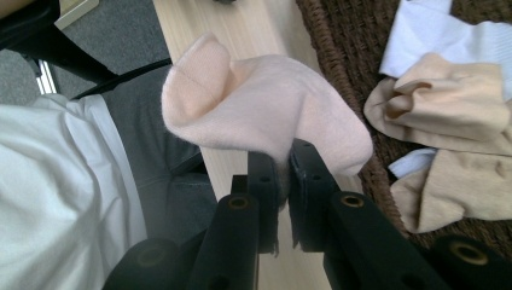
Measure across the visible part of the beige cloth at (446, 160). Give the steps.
Actual size ≈ 16.2 cm
Edge pixels: (430, 55), (456, 220)
Size in the image = √((456 − 430)² + (220 − 55)²) = 167 px
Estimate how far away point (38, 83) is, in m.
1.279
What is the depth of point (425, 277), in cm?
4.7
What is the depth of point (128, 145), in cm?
43.3
